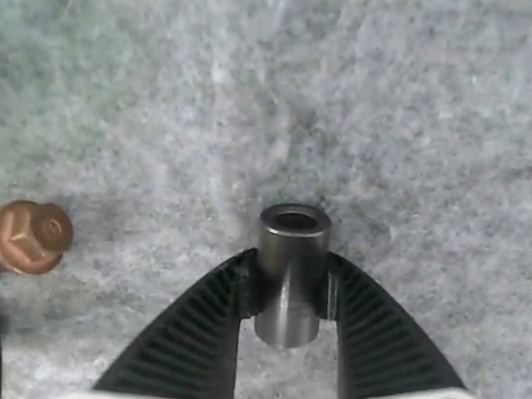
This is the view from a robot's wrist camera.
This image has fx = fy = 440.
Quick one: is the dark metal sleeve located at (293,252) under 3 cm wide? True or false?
true
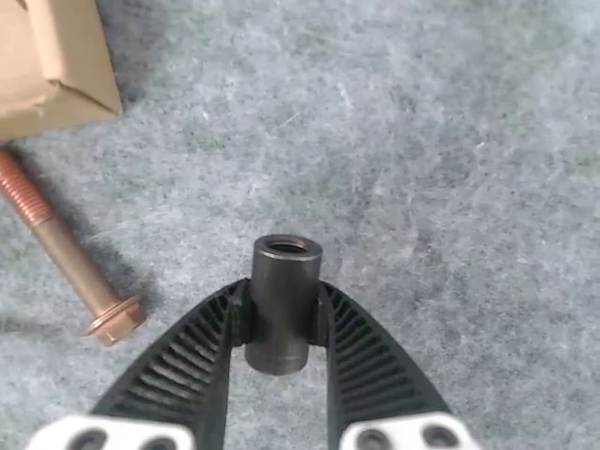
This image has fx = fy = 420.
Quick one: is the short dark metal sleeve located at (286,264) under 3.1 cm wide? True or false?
true
